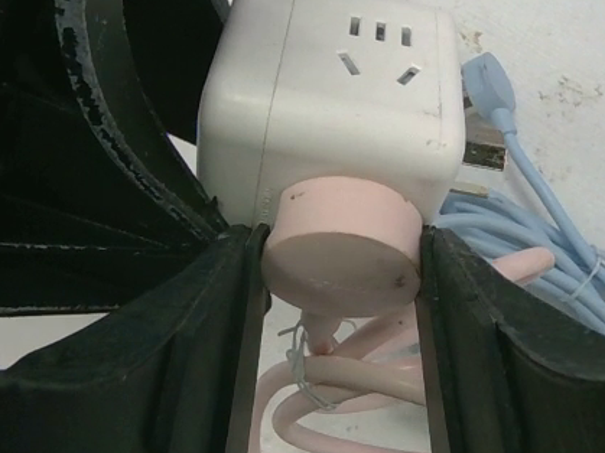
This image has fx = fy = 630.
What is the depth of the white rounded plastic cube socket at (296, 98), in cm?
13.6
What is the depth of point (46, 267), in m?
0.142
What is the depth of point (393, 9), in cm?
15.6
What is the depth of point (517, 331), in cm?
8.2
